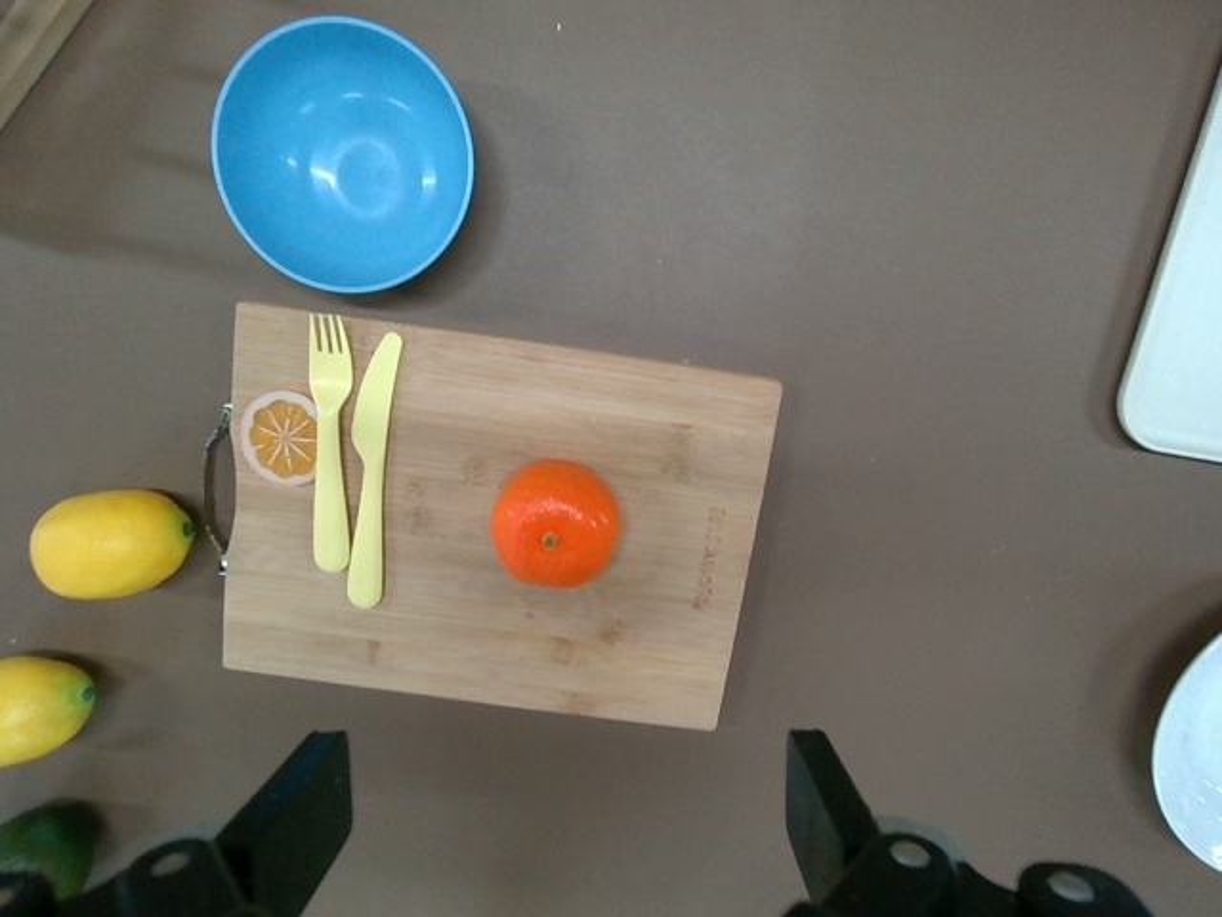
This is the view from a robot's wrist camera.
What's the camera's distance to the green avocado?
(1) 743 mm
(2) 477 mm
2

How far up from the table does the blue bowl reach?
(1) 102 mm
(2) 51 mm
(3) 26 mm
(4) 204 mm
2

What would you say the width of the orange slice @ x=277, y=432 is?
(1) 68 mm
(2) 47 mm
2

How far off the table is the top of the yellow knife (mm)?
15 mm

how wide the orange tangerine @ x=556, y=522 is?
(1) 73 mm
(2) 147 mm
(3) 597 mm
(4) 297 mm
1

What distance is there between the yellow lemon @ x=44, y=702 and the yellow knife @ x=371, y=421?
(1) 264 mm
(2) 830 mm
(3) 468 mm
1

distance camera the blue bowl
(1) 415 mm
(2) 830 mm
1

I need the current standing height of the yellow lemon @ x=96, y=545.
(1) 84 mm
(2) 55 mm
2

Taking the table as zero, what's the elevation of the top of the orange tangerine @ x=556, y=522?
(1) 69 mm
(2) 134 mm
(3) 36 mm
1

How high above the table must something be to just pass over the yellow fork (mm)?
19 mm

